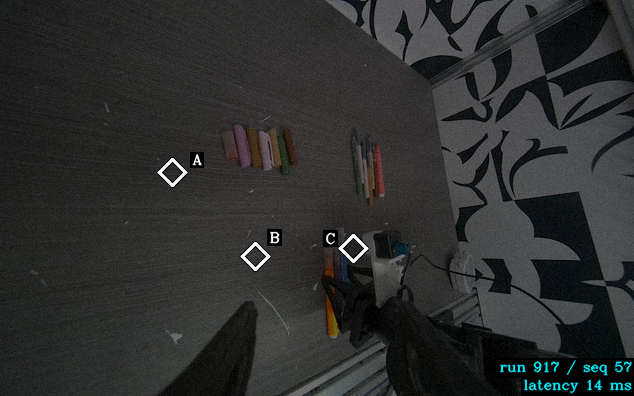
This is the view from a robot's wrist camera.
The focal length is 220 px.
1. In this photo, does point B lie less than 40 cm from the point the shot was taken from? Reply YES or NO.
YES
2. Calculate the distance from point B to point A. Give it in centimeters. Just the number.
14.7
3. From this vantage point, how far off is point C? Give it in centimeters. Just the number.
43.7
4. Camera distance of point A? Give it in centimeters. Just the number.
27.1
